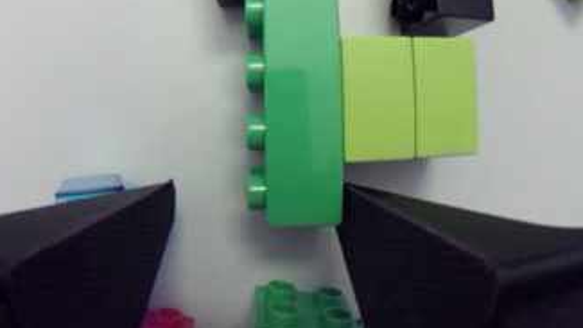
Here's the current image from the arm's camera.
Tell me the distance between the camera and the long green brick seen at (x=296, y=61). Report lengths in meters. Leave out the unit. 0.110
How far is the long green brick seen at (x=296, y=61) from point (x=535, y=131)? Report lengths in meters. Leave out the unit. 0.098
Depth comparison between point (x=42, y=178) and point (x=121, y=221): which is farther? point (x=42, y=178)
Can you measure point (x=42, y=178) to point (x=314, y=33)? Report lengths in meters. Leave out the unit. 0.105
